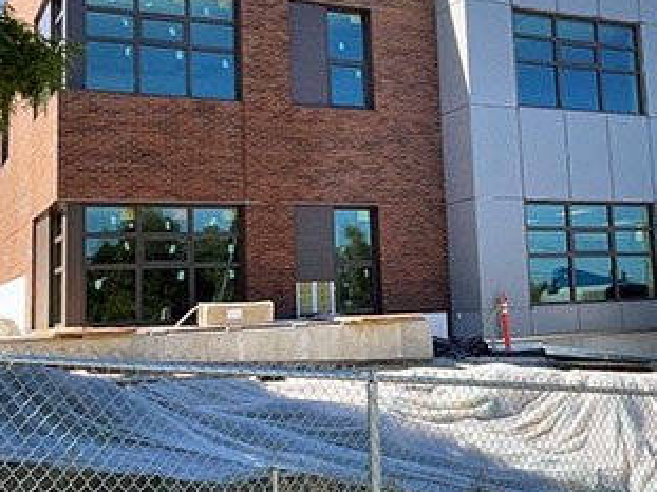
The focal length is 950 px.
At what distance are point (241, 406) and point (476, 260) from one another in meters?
10.3

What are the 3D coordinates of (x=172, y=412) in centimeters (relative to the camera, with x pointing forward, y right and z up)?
(689, -108, -116)

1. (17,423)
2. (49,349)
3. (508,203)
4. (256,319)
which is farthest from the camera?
(508,203)

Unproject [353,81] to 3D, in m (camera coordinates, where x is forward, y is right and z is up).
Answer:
(17.65, 0.48, 3.08)

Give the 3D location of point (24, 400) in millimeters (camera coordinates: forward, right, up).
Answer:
(6417, -1946, -982)

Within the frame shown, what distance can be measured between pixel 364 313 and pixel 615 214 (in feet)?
18.7

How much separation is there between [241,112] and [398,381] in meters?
11.6

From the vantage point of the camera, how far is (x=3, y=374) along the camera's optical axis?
6.59 m

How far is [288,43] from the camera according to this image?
1687 cm

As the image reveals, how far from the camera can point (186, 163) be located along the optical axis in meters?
16.0

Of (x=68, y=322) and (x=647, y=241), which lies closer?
(x=68, y=322)

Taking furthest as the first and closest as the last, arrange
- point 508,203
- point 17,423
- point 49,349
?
point 508,203 > point 49,349 > point 17,423

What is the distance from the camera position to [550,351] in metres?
16.1

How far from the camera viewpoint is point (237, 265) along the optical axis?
16336mm

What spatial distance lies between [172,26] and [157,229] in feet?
11.4

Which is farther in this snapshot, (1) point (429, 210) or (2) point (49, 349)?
(1) point (429, 210)

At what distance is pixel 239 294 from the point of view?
16.3 metres

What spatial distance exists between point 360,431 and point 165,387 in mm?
1903

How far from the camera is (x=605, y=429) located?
748 cm

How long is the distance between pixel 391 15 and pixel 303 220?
4.36 metres

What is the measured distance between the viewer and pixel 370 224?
17.6 metres

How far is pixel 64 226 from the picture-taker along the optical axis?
15.6 metres

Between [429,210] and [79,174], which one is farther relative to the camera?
[429,210]
